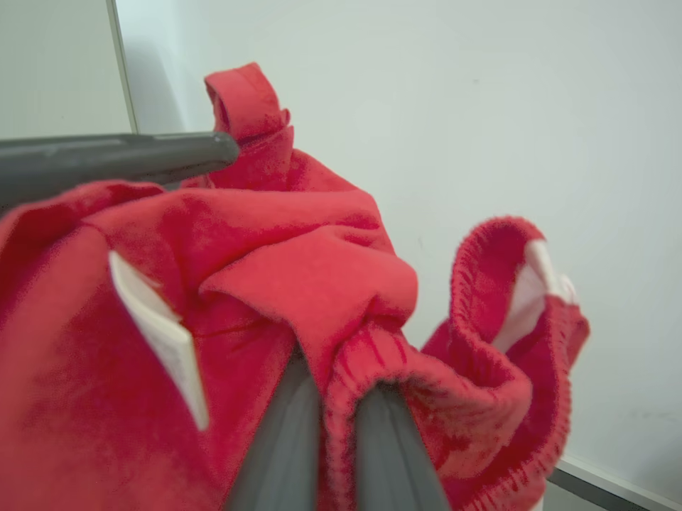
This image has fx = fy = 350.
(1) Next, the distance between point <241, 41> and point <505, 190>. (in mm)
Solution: Approximately 570 mm.
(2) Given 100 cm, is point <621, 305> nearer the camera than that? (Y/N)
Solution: Y.
